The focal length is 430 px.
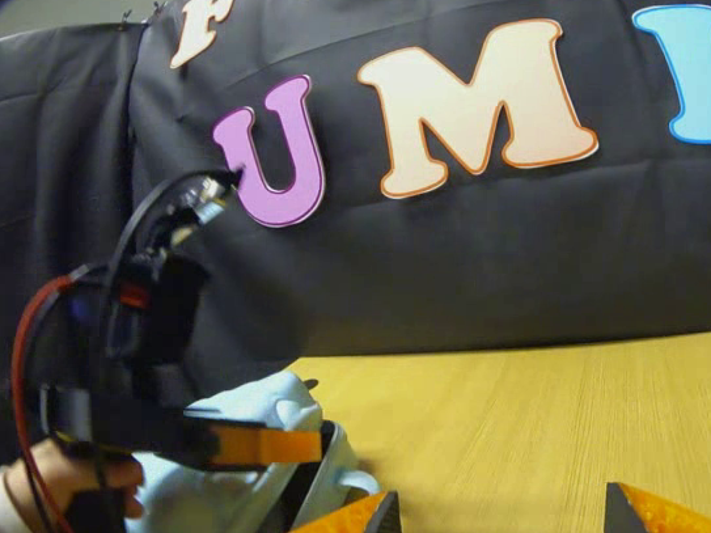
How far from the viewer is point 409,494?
1.360ft

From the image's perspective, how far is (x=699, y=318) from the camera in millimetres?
500

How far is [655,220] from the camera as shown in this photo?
507mm

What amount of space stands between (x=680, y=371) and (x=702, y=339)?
11.2 centimetres

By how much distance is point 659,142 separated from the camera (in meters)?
0.477

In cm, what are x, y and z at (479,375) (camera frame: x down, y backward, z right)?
(20.3, -64.6, 20.0)

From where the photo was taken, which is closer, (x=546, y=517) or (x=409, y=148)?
(x=546, y=517)

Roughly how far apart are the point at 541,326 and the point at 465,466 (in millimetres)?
331

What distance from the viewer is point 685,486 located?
0.830ft

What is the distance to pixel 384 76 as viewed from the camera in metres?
0.687

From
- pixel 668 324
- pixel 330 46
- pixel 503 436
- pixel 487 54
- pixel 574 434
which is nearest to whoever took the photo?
pixel 574 434

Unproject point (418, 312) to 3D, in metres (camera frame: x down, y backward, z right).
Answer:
(0.095, -0.761, 0.115)

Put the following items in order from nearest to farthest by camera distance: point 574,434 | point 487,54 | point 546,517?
point 546,517 → point 574,434 → point 487,54

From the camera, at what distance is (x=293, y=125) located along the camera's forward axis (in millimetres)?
769

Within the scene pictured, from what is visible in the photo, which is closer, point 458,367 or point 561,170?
point 561,170

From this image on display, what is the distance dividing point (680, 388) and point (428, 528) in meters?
0.386

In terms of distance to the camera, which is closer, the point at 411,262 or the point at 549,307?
the point at 549,307

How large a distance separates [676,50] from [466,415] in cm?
72.4

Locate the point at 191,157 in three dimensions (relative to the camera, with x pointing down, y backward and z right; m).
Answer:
(-0.302, -0.949, -0.423)

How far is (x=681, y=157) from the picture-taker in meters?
0.462

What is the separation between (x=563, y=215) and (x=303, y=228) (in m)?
0.485

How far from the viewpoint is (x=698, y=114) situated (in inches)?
17.00

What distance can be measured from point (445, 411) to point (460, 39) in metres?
0.693
